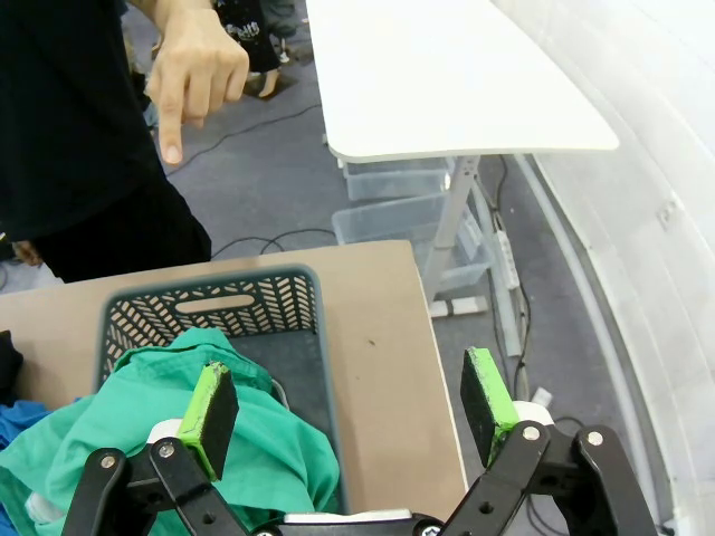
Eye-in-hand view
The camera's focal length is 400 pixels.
3D dist point 608,329 to point 156,399 = 1.64 m.
point 378,337–point 525,25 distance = 1.92 m.
camera depth of point 391,233 = 1.57 m.
point 351,117 camera depth = 0.68 m.
point 525,25 vs point 378,337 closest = Point 378,337.
camera depth of point 608,329 = 1.41 m.
